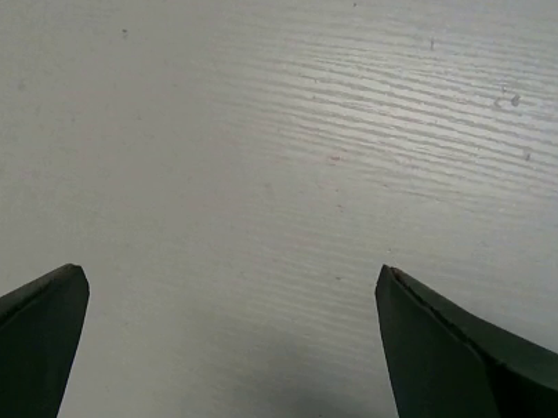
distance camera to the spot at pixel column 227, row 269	25.2 cm.
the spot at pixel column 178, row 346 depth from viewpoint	25.7 cm.
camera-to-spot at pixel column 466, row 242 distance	22.0 cm.
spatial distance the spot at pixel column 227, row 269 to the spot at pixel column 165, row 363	5.7 cm.
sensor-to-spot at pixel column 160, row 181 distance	26.4 cm.
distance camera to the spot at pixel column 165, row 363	25.9 cm.
